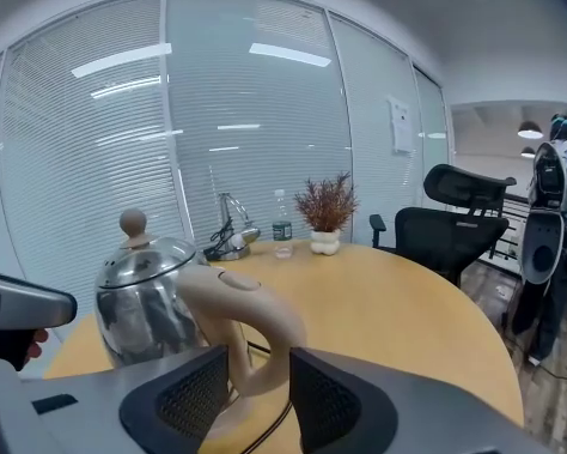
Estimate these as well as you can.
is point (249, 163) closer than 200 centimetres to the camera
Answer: Yep.
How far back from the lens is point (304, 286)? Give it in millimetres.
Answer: Roughly 422 millimetres.
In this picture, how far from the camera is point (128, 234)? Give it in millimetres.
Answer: Roughly 116 millimetres.
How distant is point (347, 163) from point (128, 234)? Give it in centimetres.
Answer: Roughly 127.7 centimetres.
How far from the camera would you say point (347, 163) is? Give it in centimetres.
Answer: Roughly 118.7 centimetres.
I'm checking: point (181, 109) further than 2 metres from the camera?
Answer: Nope.
